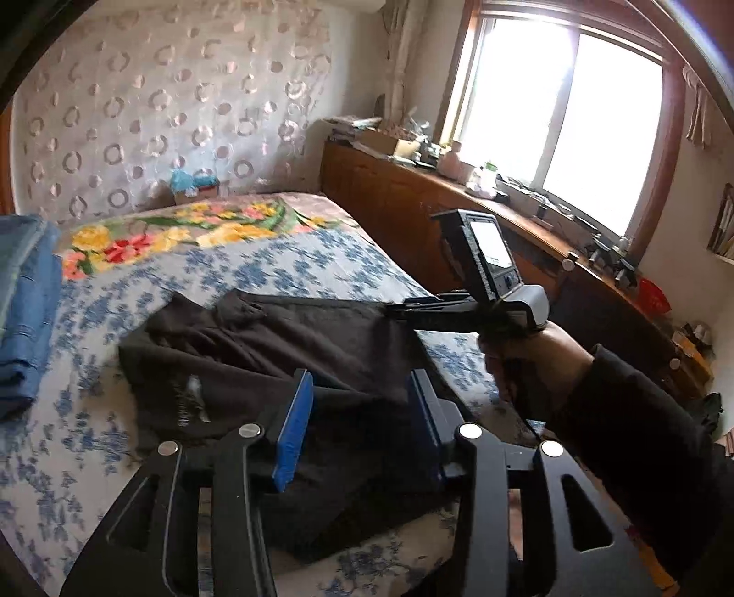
Roughly how far is the surface at (147, 255) from the surface at (394, 219) in the actual scene?
[A] 1.259 metres
[B] 1.804 metres
[C] 0.879 metres
[D] 0.614 metres
Answer: A
Check which of the surface at (563, 439) and the surface at (394, 219) is farther from the camera.
[A] the surface at (394, 219)
[B] the surface at (563, 439)
Answer: A
What depth does the camera see the surface at (488, 259) at?
[A] 0.293 metres
[B] 0.116 metres
[C] 0.185 metres
Answer: C
Distance, the surface at (380, 285) to the surface at (488, 259)?
[A] 0.218 metres
[B] 0.389 metres
Answer: A
Estimate the distance between the camera and the surface at (147, 255).
[A] 0.732 metres
[B] 0.356 metres
[C] 1.504 metres
Answer: A
So which is further, the surface at (215, 428) or the surface at (455, 430)?
[A] the surface at (215, 428)
[B] the surface at (455, 430)
Answer: A
What depth does the camera see the surface at (380, 285) at?
[A] 0.253 metres
[B] 0.162 metres
[C] 0.104 metres
[D] 0.394 metres
Answer: D
Estimate the true distance between the surface at (455, 430) and the surface at (563, 439).
[A] 0.190 metres
[B] 0.320 metres
[C] 0.540 metres
Answer: A
